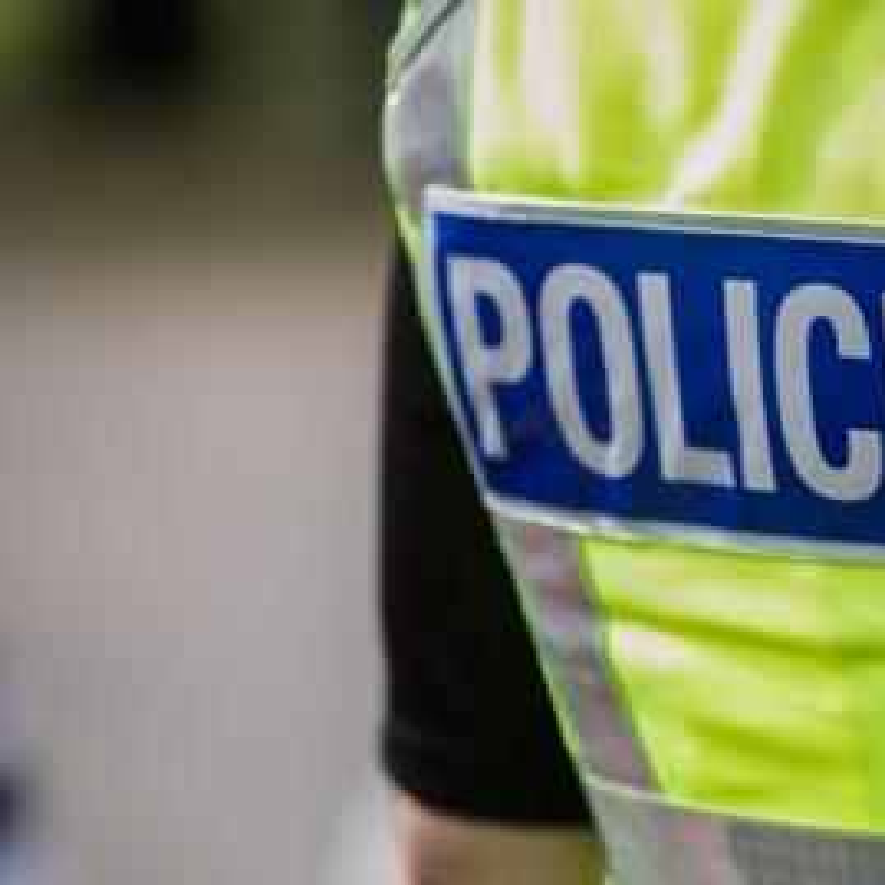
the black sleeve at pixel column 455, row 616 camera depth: 191.1 centimetres
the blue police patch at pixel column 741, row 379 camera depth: 166.6 centimetres
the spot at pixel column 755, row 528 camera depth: 168.7 centimetres
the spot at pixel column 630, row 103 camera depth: 169.0 centimetres
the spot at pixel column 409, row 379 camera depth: 186.8 centimetres
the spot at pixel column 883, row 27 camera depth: 162.0 centimetres
